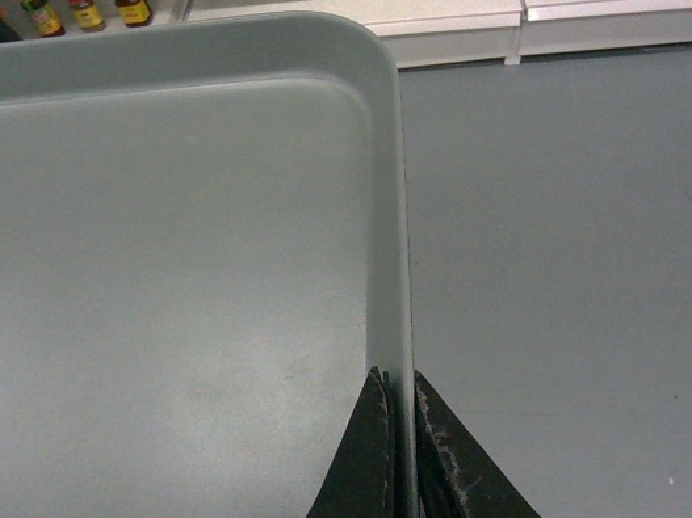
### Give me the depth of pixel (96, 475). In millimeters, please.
I'd estimate 101 millimeters.

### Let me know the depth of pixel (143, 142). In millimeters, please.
Roughly 147 millimeters from the viewpoint.

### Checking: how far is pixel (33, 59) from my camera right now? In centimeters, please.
Approximately 14.7 centimeters.

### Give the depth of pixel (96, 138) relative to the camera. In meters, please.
It's 0.149 meters away.

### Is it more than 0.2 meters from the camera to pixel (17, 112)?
no

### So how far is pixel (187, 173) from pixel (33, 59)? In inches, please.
About 2.2 inches, straight-line.

